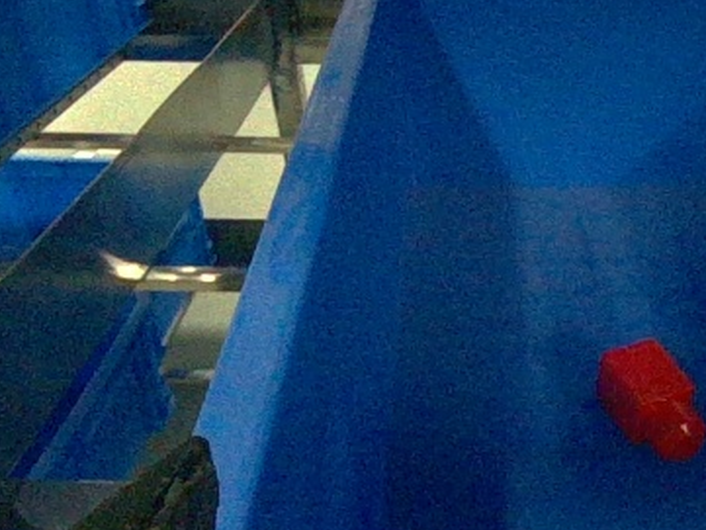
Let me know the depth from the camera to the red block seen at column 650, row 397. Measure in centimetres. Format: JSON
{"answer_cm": 34.9}
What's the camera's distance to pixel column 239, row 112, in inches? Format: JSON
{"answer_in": 33.3}
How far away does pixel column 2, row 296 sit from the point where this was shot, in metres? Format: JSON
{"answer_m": 0.444}
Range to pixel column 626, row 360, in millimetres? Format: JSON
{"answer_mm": 369}
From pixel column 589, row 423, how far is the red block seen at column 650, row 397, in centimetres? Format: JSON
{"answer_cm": 4.4}
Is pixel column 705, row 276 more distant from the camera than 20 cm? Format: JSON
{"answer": true}
